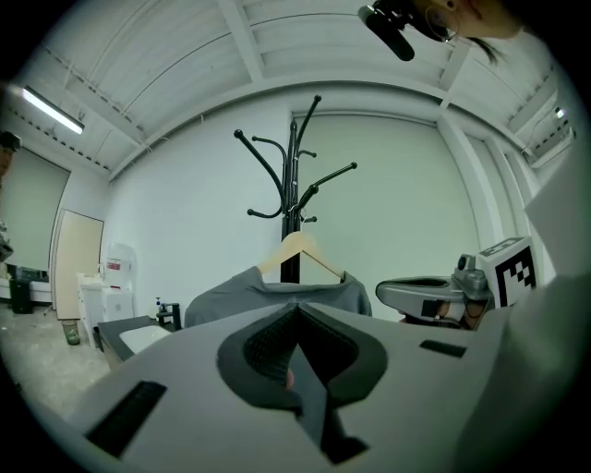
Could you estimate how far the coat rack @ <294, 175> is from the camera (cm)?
41.3 cm

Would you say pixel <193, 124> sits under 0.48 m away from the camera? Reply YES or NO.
NO

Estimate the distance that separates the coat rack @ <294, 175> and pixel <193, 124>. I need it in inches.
73.0 in

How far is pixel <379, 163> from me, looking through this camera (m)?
0.906 m

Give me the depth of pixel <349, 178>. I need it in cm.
92.1 cm

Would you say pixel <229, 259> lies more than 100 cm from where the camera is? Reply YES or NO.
NO

